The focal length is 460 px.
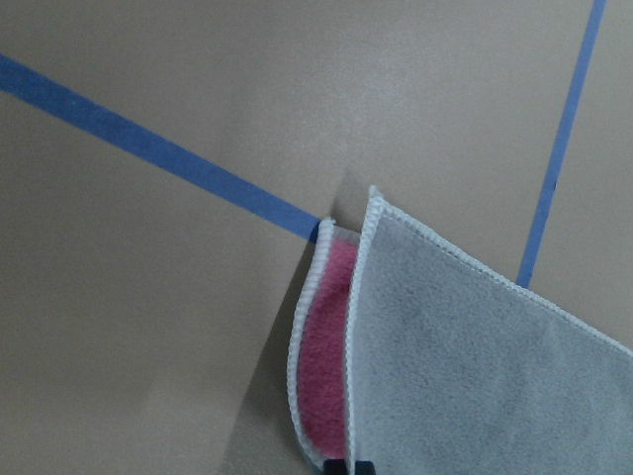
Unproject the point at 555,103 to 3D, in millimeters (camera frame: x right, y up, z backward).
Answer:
(134, 76, -257)

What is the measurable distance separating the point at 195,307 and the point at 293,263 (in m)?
0.042

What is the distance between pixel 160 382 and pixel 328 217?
3.53 inches

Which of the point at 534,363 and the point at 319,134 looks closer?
the point at 319,134

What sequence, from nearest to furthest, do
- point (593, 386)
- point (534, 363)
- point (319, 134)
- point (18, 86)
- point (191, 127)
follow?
point (18, 86) < point (191, 127) < point (319, 134) < point (534, 363) < point (593, 386)

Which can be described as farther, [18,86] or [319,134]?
[319,134]

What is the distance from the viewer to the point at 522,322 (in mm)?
238

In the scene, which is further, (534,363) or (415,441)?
(534,363)

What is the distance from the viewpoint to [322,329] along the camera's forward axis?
18.5 centimetres

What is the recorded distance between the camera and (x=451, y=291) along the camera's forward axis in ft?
0.706

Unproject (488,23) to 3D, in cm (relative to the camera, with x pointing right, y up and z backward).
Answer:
(8.7, 11.0, -23.4)

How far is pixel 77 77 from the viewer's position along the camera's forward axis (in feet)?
0.494

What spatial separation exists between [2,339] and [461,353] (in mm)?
183

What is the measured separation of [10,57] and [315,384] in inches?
6.07

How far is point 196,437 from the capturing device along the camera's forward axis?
0.168 meters

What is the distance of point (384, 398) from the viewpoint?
0.197 meters

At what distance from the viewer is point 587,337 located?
0.266 m

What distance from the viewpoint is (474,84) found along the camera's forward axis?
23.0cm

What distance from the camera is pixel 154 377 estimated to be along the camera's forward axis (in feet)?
0.530

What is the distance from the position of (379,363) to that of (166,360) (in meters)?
0.087

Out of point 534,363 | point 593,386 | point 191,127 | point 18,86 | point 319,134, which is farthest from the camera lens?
point 593,386

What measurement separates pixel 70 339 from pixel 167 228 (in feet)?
0.157

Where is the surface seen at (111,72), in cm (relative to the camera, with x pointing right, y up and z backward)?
(-6.9, 5.6, -15.5)
